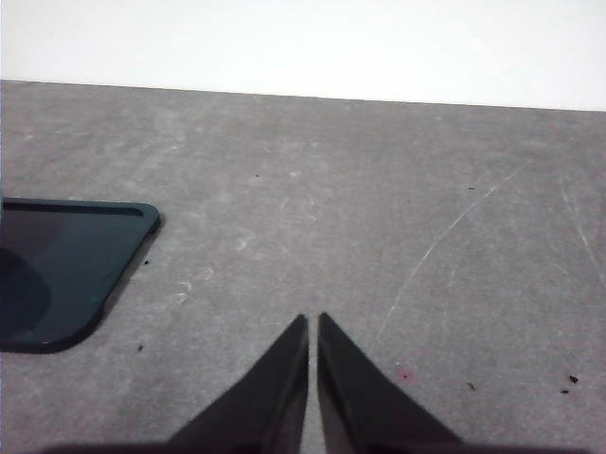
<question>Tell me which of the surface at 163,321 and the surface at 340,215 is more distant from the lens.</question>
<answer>the surface at 340,215</answer>
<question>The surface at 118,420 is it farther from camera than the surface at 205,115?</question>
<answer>nope</answer>
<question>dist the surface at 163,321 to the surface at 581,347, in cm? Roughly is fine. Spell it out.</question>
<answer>twenty-seven centimetres</answer>
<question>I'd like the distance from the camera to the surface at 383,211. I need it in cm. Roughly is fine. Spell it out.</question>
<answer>forty centimetres</answer>
